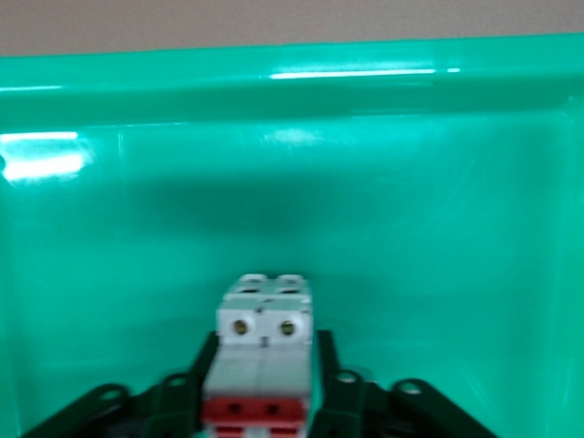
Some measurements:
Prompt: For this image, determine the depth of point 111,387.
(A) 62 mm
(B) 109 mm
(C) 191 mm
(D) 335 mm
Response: (B) 109 mm

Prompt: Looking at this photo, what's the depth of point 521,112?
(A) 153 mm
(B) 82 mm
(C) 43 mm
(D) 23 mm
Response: (A) 153 mm

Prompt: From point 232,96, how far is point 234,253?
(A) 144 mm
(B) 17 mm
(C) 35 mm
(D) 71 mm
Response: (D) 71 mm

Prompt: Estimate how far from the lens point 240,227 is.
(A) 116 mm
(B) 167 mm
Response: (B) 167 mm

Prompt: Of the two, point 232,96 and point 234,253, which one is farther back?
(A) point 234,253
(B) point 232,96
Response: (A) point 234,253

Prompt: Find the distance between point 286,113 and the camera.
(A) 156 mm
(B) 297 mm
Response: (A) 156 mm

